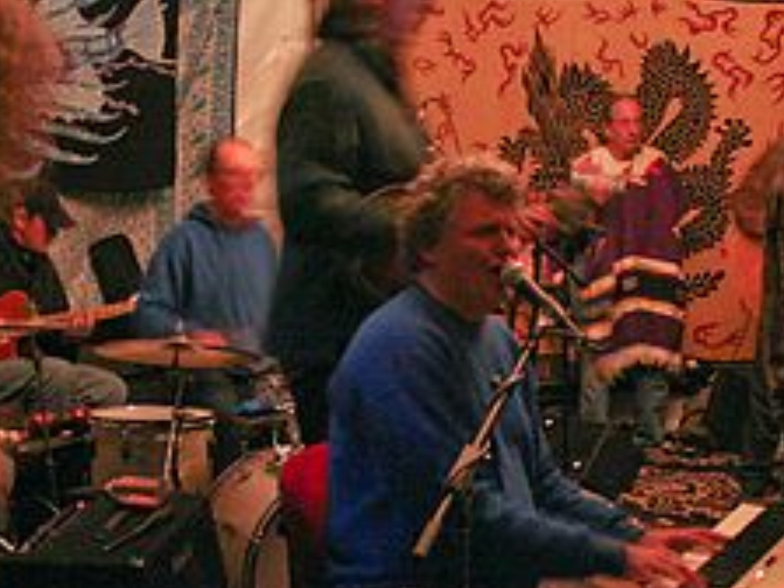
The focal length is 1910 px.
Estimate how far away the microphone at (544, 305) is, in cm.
289.0
